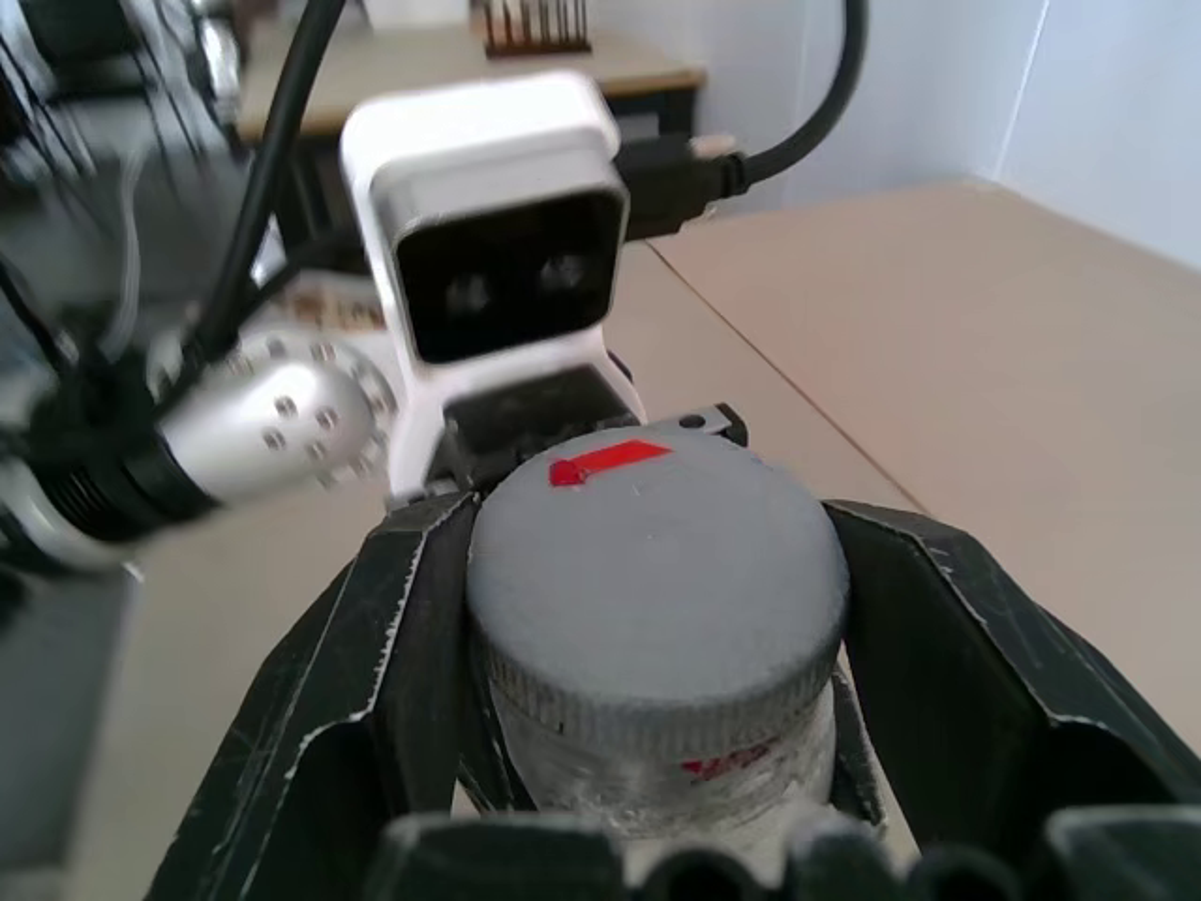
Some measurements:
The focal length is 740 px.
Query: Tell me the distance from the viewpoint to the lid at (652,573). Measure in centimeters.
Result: Its depth is about 8.7 cm.
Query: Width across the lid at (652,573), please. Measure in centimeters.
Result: 4.4 cm wide.
